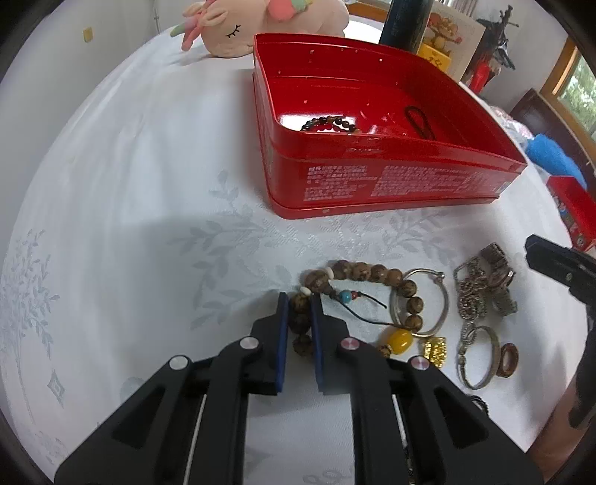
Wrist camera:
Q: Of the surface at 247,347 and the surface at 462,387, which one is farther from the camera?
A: surface at 462,387
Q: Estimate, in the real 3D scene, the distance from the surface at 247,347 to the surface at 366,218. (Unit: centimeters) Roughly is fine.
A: 12
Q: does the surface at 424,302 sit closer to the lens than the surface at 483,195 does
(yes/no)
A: Yes
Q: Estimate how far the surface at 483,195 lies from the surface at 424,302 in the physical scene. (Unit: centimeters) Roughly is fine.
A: 13
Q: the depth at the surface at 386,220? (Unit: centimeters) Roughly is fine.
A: 16
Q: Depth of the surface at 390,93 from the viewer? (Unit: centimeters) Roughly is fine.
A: 26
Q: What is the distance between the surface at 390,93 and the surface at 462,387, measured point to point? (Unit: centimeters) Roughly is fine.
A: 36
